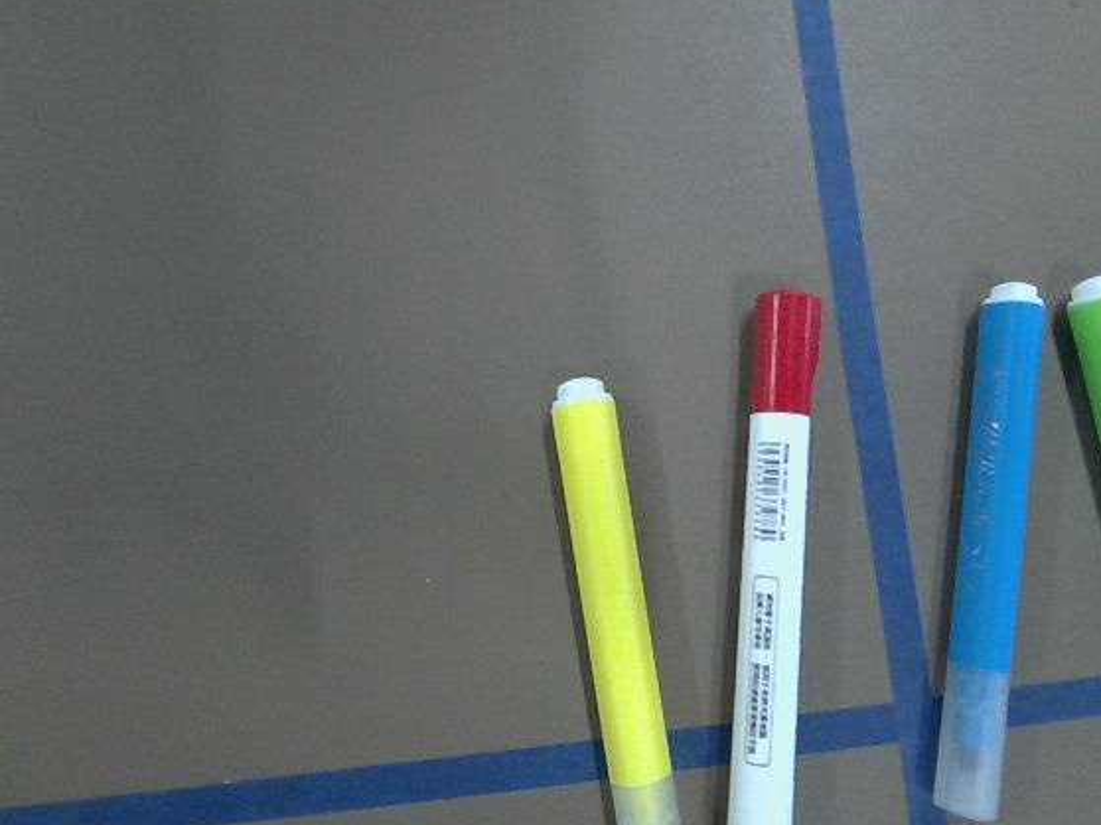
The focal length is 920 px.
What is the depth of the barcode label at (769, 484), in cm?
22.8
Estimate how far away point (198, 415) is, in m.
0.233
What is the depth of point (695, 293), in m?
0.244
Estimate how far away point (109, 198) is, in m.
0.237
